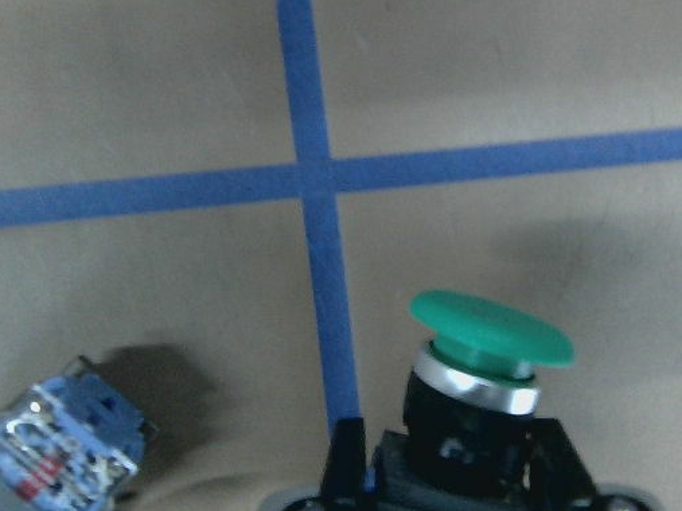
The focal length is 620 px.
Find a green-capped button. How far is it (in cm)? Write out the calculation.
Location: (490, 339)
Endpoints: (414, 316), (570, 363)
Span in the image = √((570 - 414)² + (363 - 316)²) = 163 px
Physical span ≈ 3.8 cm
Depth = focal length · physical span / span in the image = 620 · 3.8 / 163 = 14.5 cm
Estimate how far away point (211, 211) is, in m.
0.178
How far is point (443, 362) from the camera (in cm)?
14.2
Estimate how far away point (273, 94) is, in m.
0.177
